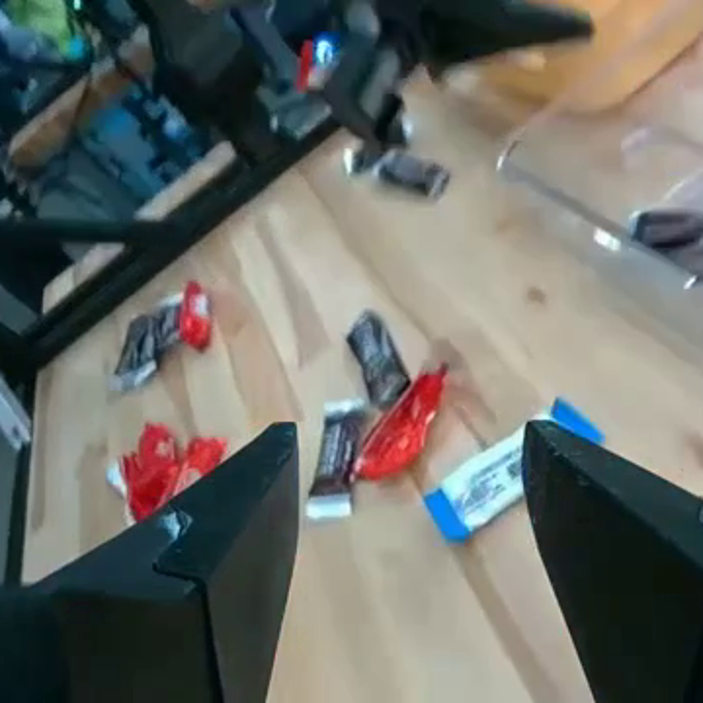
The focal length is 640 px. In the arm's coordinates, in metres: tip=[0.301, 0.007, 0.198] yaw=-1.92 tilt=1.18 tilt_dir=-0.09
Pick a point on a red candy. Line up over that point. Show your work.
Red candy: at (401, 424)
Where the gripper would land: below the picture
Gap right in the picture ≈ -0.107 m
Gap up in the picture ≈ 0.160 m
Picture right, in the arm's axes = (cos(yaw), sin(yaw)) = (cos(-1.92), sin(-1.92)) = (-0.342, -0.940)
Picture up, in the arm's axes = (-sin(yaw), cos(yaw)) = (0.940, -0.342)
Move = gap right · picture right + gap up · picture up = -0.107 · (-0.342, -0.940) + 0.160 · (0.940, -0.342) = (0.187, 0.046) m
New position = tip + move = (0.301, 0.007) + (0.187, 0.046) = (0.488, 0.053) m
Distance to move = √(0.187² + 0.046²) = 0.193 m
Lined up to begin with (within 0.02 m)? 0.193 ≥ 0.02, so no
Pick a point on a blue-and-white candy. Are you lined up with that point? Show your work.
Blue-and-white candy: at (498, 475)
Where the gripper would land: below the picture
Gap right in the picture ≈ -0.055 m
Gap up in the picture ≈ 0.114 m
Picture right, in the arm's axes = (cos(yaw), sin(yaw)) = (cos(-1.92), sin(-1.92)) = (-0.342, -0.940)
Picture up, in the arm's axes = (-sin(yaw), cos(yaw)) = (0.940, -0.342)
Move = gap right · picture right + gap up · picture up = -0.055 · (-0.342, -0.940) + 0.114 · (0.940, -0.342) = (0.126, 0.013) m
New position = tip + move = (0.301, 0.007) + (0.126, 0.013) = (0.427, 0.020) m
Distance to move = √(0.126² + 0.013²) = 0.127 m
Lined up (within 0.02 m)? 0.127 ≥ 0.02, so no
